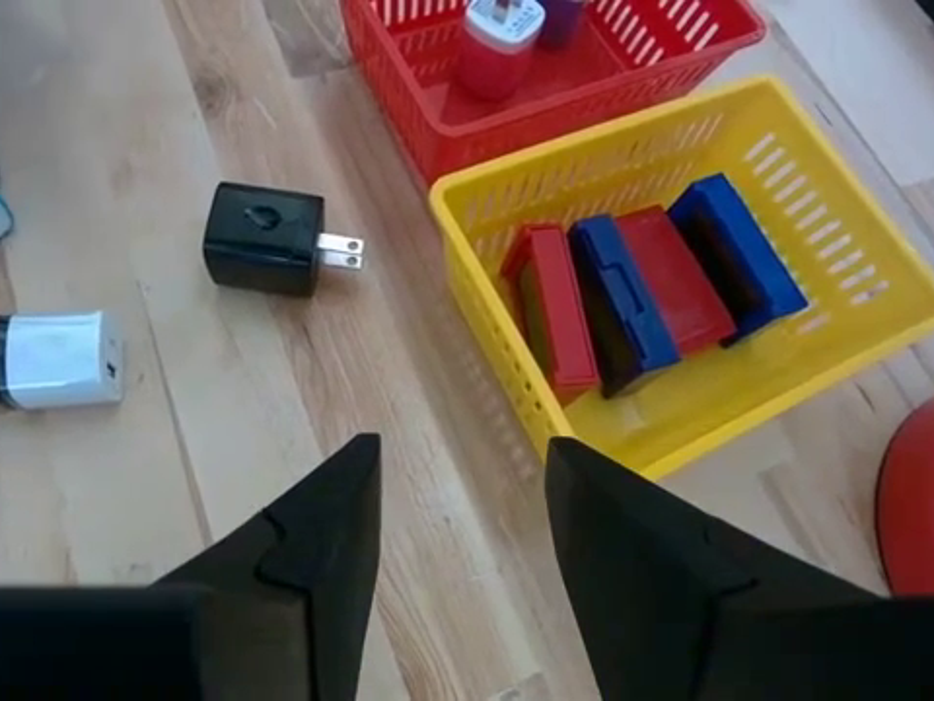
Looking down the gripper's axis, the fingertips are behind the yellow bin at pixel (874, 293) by 5.0in.
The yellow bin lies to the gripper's right.
